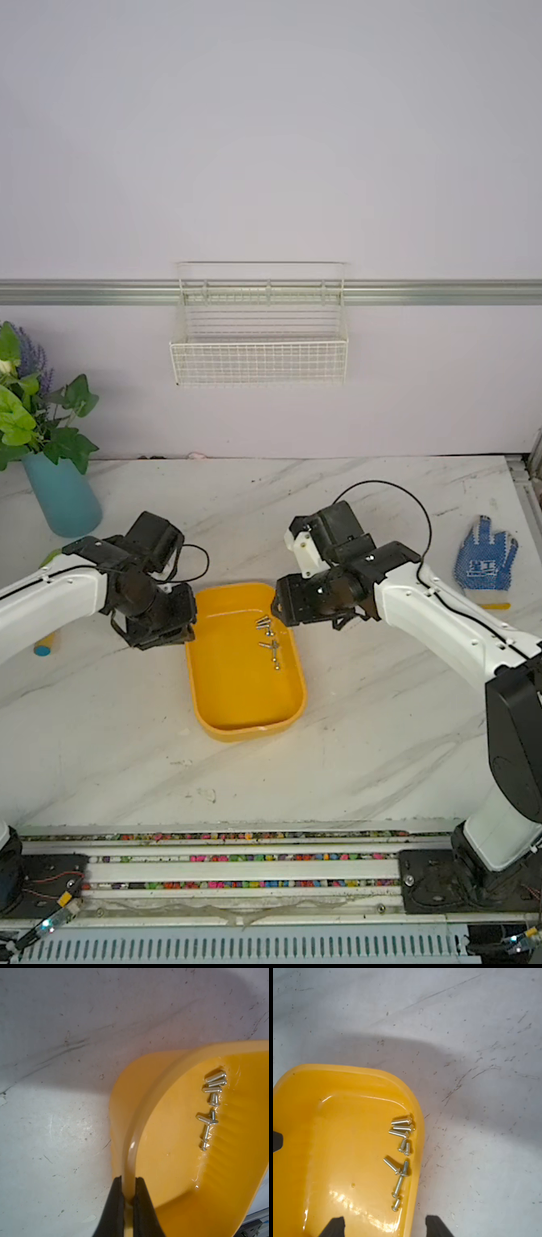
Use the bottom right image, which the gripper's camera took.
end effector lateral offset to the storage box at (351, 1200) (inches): left: 1.7
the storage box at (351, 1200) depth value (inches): 9.2
